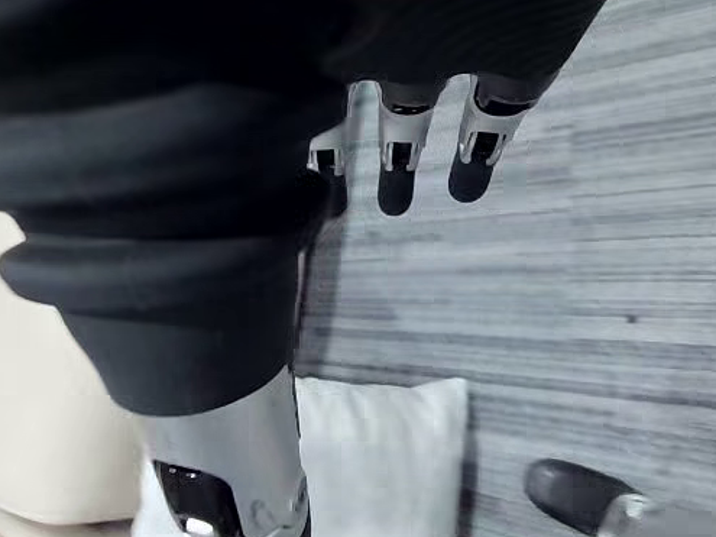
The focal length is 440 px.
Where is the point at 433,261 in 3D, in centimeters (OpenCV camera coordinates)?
(11.8, -1.0, 69.9)

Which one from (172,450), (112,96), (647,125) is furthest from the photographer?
(647,125)

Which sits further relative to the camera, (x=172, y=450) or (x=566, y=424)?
(x=566, y=424)

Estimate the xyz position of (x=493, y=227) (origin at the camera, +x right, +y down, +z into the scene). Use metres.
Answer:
(0.203, -0.060, 0.675)

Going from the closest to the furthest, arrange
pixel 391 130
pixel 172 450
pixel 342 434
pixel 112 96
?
pixel 112 96
pixel 172 450
pixel 391 130
pixel 342 434

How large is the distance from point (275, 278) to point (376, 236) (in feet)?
2.316

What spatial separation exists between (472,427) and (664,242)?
0.335 meters

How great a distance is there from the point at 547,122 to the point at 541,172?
85 mm

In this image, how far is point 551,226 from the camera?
63.9 centimetres

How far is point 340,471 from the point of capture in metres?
0.471

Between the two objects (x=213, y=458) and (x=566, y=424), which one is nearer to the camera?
(x=213, y=458)

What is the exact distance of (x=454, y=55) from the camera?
73 millimetres

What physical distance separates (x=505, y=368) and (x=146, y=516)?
459 mm

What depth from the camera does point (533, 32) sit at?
0.072 meters

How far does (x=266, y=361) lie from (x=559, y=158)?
2.289 ft

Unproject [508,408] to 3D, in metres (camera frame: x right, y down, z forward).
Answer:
(0.196, 0.184, 0.574)

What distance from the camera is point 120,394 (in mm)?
62

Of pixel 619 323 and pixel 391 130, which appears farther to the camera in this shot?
pixel 619 323

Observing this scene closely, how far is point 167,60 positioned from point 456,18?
41 mm

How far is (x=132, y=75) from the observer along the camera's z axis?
4.3 centimetres

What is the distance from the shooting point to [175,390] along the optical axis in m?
0.061

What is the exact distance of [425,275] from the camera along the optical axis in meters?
0.697

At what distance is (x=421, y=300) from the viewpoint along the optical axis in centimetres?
68.3
